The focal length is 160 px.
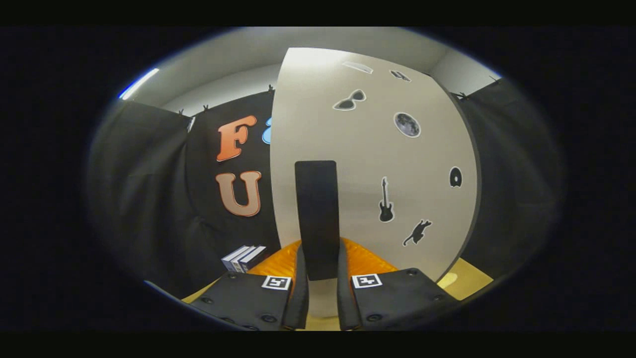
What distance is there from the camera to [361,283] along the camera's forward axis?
0.219ft

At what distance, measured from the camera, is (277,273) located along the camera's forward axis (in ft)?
0.274

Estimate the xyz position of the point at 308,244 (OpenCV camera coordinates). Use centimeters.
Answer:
(-1.2, 6.0, 12.1)

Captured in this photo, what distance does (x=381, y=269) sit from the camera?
0.278ft

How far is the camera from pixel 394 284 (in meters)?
0.060

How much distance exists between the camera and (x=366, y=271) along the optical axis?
85 millimetres

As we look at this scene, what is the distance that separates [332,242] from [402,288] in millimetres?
76

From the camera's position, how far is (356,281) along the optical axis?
2.75 inches

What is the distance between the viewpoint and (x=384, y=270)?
82 mm

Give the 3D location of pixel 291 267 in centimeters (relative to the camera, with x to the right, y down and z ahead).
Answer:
(-2.1, 6.7, 9.3)

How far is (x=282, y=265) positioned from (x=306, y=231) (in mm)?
38

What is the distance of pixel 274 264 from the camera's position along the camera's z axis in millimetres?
95

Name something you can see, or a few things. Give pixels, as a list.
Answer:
- table [474,281]
- guitar [384,205]
- door [367,164]
- cat [417,232]
- handle [316,219]
- round moon-like disc [407,124]
